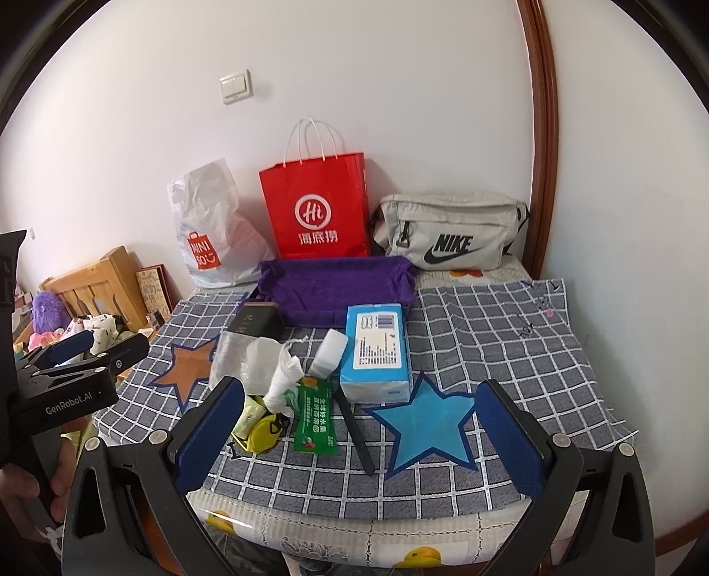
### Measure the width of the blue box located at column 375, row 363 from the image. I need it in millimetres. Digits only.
87

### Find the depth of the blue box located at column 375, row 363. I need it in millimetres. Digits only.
358

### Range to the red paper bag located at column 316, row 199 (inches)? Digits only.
23

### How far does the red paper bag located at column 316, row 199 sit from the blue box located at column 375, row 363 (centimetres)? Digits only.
40

